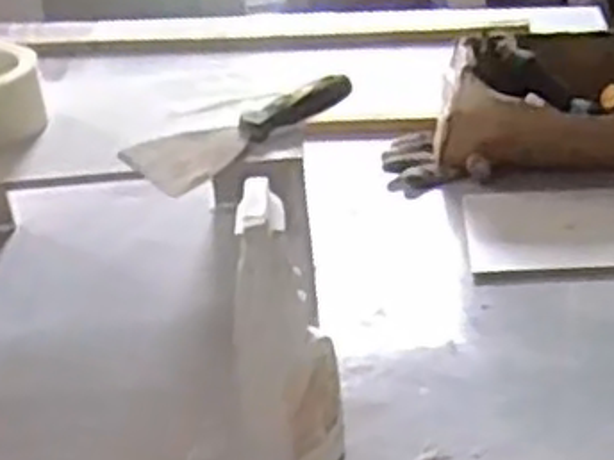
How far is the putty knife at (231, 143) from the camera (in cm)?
97.4
